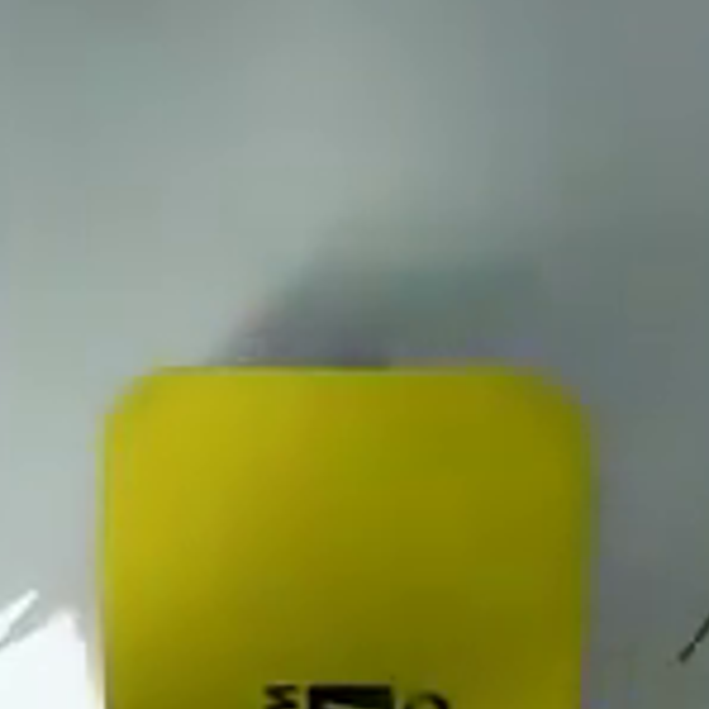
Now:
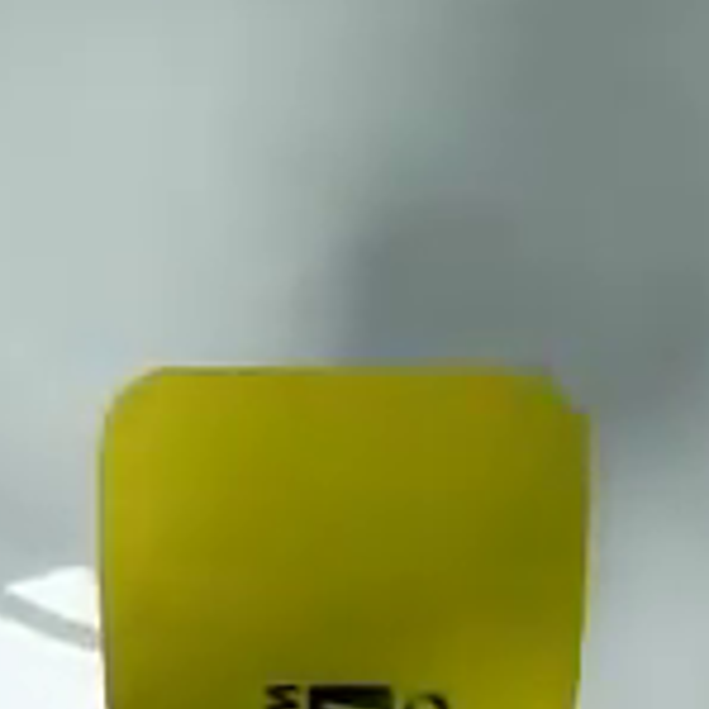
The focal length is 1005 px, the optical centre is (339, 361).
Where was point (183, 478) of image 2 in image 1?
moved
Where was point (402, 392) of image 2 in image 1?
moved
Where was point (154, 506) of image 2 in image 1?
moved
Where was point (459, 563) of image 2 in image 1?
moved
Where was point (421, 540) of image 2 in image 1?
moved
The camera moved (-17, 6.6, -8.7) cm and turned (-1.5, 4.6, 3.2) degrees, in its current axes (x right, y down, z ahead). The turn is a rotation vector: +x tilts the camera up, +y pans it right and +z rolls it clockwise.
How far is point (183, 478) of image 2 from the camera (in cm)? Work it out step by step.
Match in image 1: it moved, so can't triangulate
Estimated depth ≈ 9.3 cm
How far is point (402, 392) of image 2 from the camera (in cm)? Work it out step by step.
Match in image 1: it moved, so can't triangulate
Estimated depth ≈ 9.6 cm
